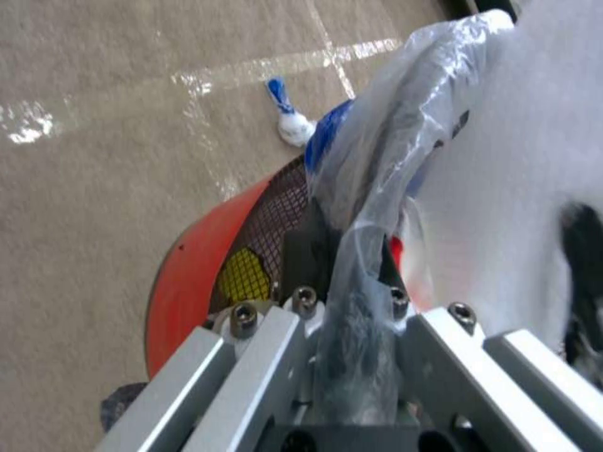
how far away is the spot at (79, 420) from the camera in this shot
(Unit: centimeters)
Close to 34.1 centimeters.
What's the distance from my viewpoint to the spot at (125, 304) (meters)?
0.403 meters, roughly.
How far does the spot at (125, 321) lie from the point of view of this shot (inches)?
Close to 15.7 inches.
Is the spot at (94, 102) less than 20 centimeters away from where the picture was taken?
no
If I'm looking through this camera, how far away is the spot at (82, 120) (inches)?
Looks like 17.0 inches.
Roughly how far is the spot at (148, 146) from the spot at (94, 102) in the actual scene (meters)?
approx 0.084 meters
